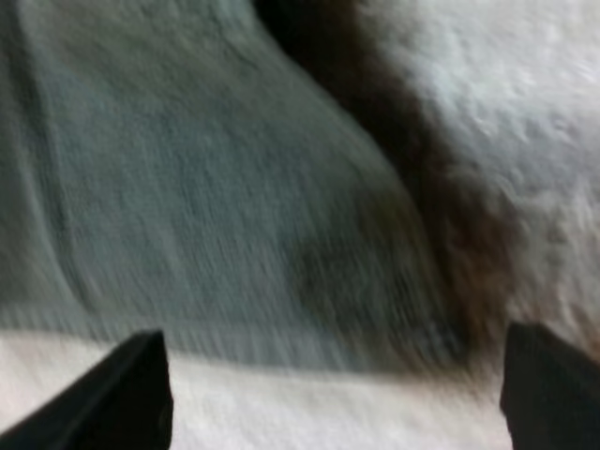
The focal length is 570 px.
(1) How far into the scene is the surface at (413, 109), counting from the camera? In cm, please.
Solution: about 13.6cm
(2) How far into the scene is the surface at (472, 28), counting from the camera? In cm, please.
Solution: about 12.4cm
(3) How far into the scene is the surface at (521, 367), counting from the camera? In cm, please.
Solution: about 9.3cm
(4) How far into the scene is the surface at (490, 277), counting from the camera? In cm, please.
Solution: about 13.4cm
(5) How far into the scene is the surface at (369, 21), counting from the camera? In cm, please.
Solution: about 13.7cm
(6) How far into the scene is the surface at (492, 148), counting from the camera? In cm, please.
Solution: about 12.7cm
